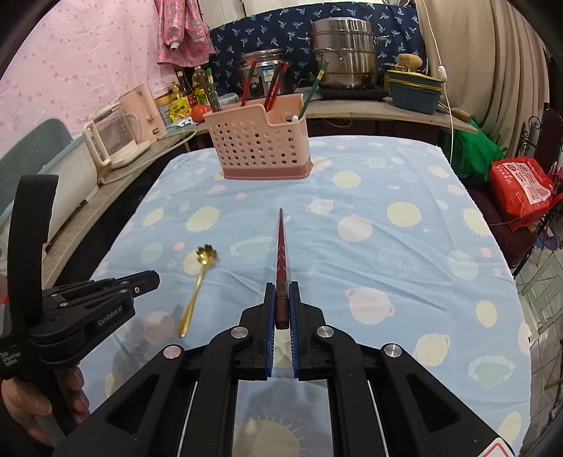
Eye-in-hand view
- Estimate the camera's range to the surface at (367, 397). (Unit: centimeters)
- around 4.5 cm
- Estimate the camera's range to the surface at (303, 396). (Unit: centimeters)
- around 15.1 cm
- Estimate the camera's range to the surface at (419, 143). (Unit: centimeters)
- around 44.4 cm
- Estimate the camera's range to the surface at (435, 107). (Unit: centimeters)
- around 53.8 cm
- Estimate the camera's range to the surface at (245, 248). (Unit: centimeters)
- around 29.0 cm
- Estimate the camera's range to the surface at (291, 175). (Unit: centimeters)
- around 39.3 cm
